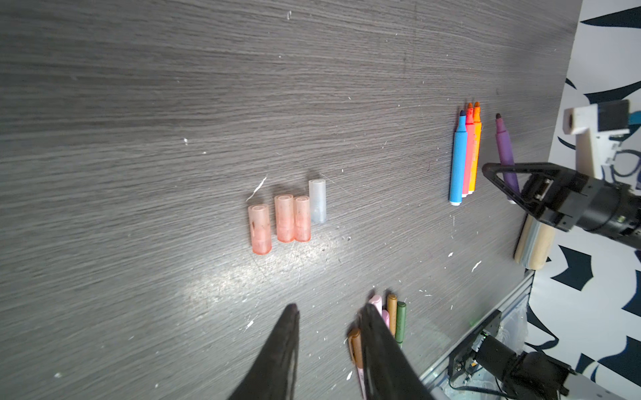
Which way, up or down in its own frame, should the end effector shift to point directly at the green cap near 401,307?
down
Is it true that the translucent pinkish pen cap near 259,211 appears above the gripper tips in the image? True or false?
True
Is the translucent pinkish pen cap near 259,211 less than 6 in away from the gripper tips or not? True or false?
True
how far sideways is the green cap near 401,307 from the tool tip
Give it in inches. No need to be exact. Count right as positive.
4
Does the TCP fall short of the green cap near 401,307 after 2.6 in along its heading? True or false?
True
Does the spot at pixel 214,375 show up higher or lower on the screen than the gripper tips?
Lower
